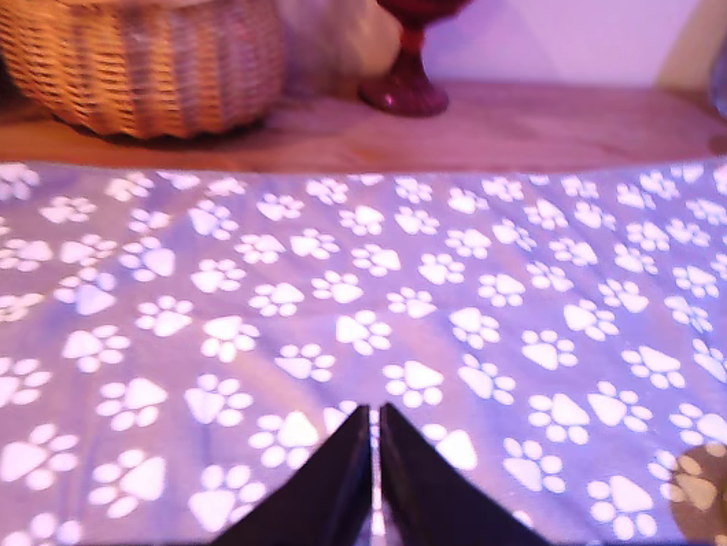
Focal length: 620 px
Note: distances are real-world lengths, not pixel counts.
Between point 140,39 and point 200,520, the distance is 32.6 cm.
Between point 55,173 and point 683,179, the distance is 52.5 cm.
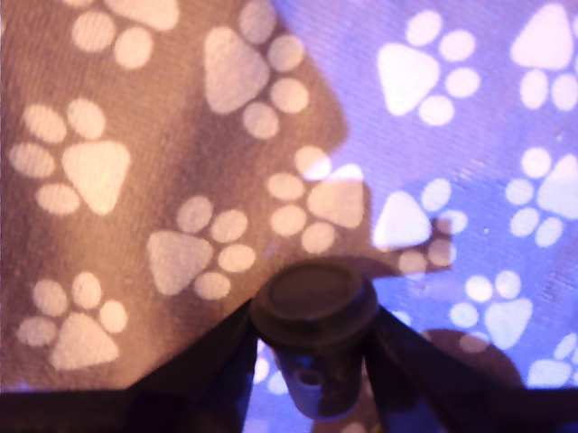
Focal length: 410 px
Between point 219,210 and the capsule seen at 313,306, the distance is 4.1 cm.
Between point 312,242 and point 476,331, the distance is 7.0 cm.
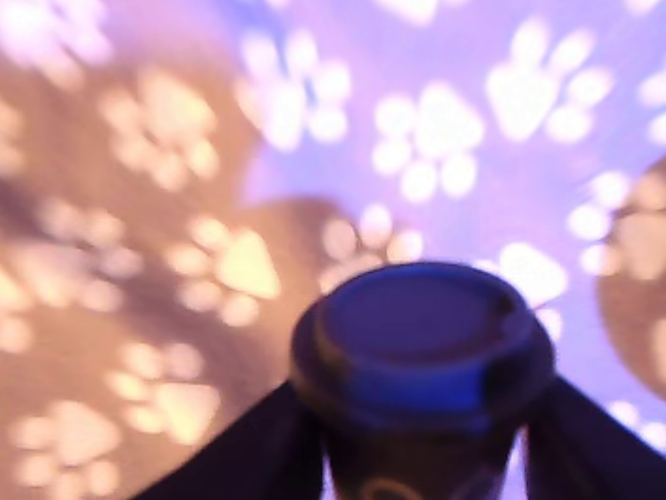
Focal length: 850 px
Between the paw-print cloth seen at 151,0 and the coffee capsule seen at 423,417, the distance is 18.6 cm.
Between point 646,327 and point 306,225, the distance is 10.3 cm.
